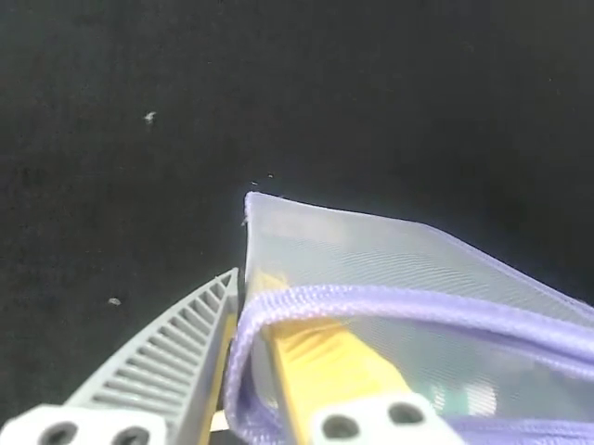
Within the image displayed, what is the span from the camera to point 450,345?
15.7 centimetres

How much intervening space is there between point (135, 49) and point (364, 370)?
271 mm

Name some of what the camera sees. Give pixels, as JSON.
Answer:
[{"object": "pouch", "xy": [390, 255]}]

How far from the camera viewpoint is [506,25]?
0.309 m

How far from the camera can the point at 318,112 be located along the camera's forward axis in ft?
0.962

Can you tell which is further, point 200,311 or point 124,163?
point 124,163

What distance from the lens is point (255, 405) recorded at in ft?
0.363

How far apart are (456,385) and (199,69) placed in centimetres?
24.2

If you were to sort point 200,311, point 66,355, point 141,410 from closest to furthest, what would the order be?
point 141,410, point 200,311, point 66,355

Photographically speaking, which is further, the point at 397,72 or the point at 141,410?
the point at 397,72

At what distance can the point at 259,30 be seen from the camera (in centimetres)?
29.2

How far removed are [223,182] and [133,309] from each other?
101 mm

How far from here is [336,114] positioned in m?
0.294

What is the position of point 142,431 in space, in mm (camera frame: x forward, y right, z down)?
(70, -24, 36)

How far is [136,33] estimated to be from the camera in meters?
0.285

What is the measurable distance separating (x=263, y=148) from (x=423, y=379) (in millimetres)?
183

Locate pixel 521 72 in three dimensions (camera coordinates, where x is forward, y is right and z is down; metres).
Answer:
(0.309, 0.171, -0.105)

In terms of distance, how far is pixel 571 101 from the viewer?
1.022 ft
